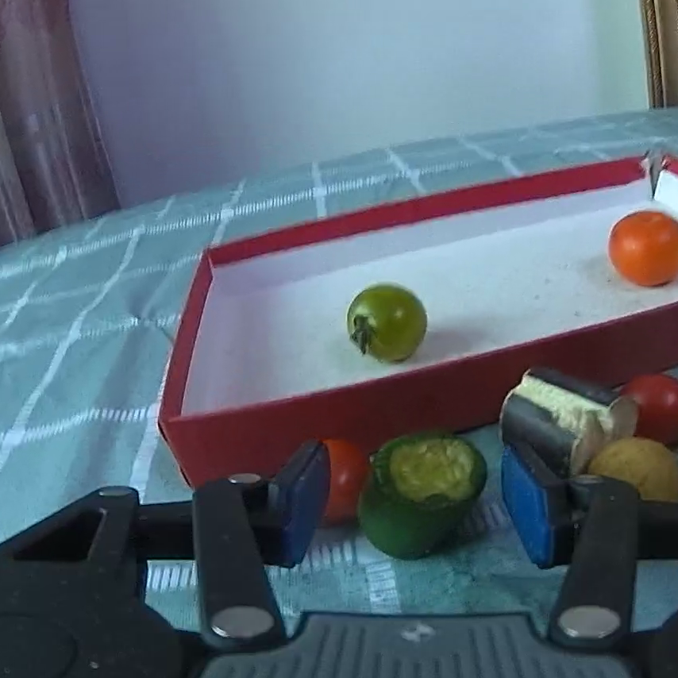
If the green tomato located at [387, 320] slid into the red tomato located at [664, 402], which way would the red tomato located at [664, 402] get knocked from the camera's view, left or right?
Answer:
right
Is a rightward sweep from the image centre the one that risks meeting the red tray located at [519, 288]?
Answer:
yes
